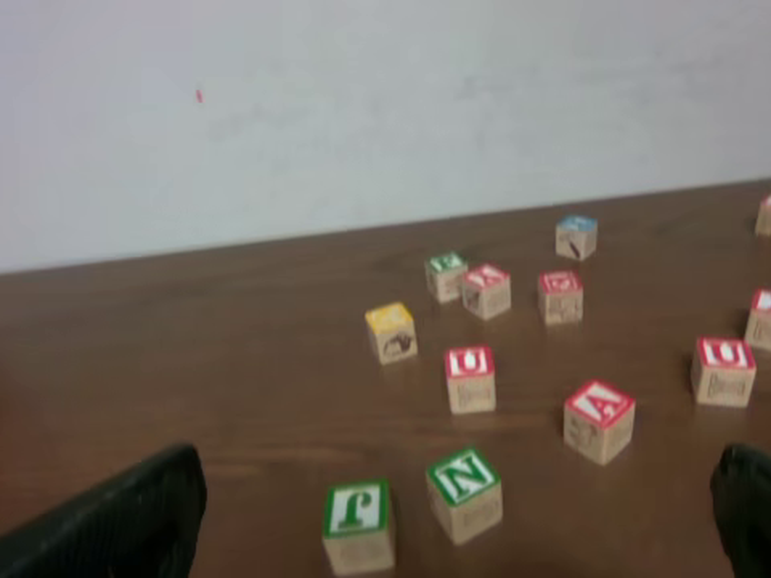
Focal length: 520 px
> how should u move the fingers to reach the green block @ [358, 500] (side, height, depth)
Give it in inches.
left by 1.8 inches; down by 5.2 inches; forward by 4.4 inches
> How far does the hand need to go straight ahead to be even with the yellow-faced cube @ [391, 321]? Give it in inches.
10.5 inches
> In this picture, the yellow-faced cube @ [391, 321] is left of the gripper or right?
left
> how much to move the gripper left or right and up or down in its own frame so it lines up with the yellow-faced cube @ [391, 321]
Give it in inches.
left by 1.8 inches; down by 4.7 inches
